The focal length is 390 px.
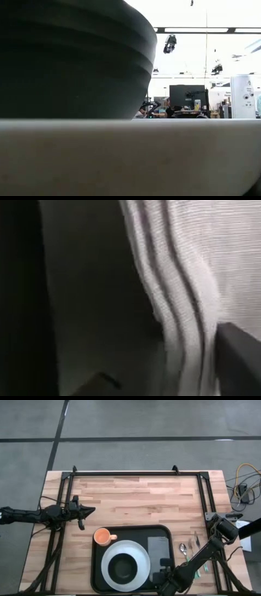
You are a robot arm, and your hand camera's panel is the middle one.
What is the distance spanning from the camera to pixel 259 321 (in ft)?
0.357

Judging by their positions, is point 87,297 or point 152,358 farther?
point 87,297

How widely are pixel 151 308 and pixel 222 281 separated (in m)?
0.022

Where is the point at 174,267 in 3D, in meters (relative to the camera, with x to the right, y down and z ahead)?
(0.012, -0.008, 0.103)

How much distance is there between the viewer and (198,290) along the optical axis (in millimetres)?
103

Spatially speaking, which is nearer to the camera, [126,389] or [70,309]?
[126,389]

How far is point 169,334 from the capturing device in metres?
0.103

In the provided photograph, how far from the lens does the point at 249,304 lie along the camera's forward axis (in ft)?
0.355

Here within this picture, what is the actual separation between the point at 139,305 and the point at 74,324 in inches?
0.78

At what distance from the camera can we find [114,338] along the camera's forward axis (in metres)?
0.117

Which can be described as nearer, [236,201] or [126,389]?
[126,389]

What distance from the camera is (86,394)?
0.223ft

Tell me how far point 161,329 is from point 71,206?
4.3cm

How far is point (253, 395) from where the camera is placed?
0.251 ft

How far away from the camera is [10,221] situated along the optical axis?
110mm

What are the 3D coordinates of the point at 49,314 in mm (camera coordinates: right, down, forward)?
(-23, 5, 117)

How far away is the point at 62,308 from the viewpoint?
117 millimetres

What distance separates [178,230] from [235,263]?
19mm

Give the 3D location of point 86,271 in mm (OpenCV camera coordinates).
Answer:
(-12, -8, 115)

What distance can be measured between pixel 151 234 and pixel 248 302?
33mm

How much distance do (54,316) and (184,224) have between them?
4.6 centimetres
